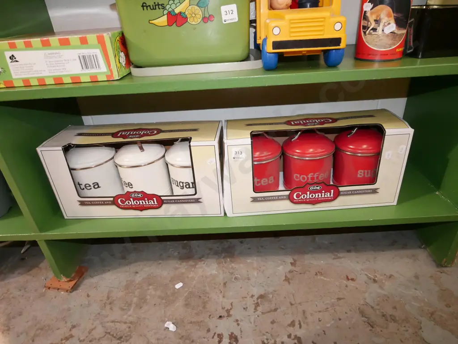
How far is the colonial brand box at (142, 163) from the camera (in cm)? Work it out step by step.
Edge pixels: (40, 162), (223, 158)
Real size ≈ 41.1 cm
Size in pixels = √((223 − 40)² + (162 − 158)²) = 183 px
Focal length ≈ 290 px
Distance = focal length × real size ÷ size in pixels = 290 × 41.1 ÷ 183 = 65.1 cm
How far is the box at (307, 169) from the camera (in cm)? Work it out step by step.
Edge pixels: (223, 166), (409, 153)
Real size ≈ 41.0 cm
Size in pixels = √((409 − 223)² + (166 − 153)²) = 186 px
Distance = focal length × real size ÷ size in pixels = 290 × 41.0 ÷ 186 = 63.9 cm
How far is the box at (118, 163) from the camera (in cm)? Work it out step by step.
Edge pixels: (41, 164), (223, 161)
Real size ≈ 40.9 cm
Size in pixels = √((223 − 41)² + (164 − 161)²) = 182 px
Distance = focal length × real size ÷ size in pixels = 290 × 40.9 ÷ 182 = 65.2 cm
